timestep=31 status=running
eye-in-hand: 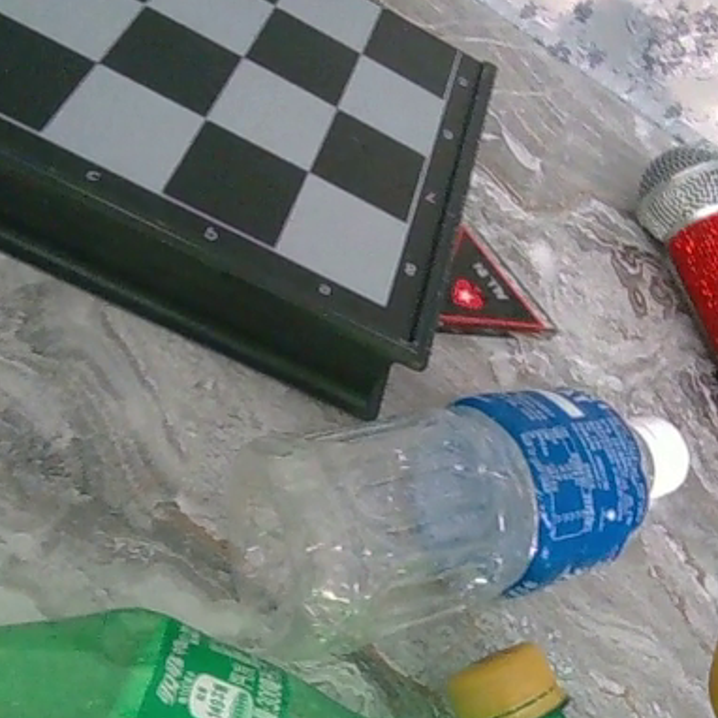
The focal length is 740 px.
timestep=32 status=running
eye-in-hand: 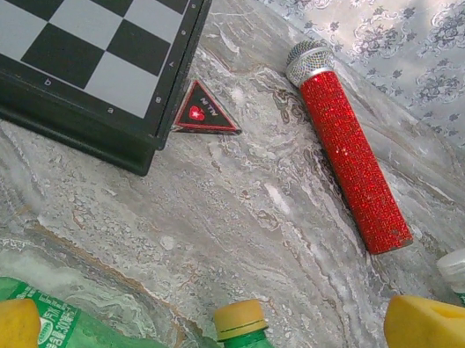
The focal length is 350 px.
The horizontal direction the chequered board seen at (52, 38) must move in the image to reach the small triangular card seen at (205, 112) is right.
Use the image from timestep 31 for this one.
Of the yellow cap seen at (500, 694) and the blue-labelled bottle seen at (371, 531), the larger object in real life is the blue-labelled bottle.
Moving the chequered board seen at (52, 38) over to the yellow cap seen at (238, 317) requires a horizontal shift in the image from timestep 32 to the right.
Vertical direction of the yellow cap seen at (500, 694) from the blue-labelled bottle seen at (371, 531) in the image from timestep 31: down
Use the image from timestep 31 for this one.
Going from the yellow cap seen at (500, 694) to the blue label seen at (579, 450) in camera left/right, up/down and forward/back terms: 28 mm right, 64 mm up and 21 mm forward.
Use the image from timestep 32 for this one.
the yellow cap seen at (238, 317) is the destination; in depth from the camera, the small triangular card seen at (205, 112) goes closer
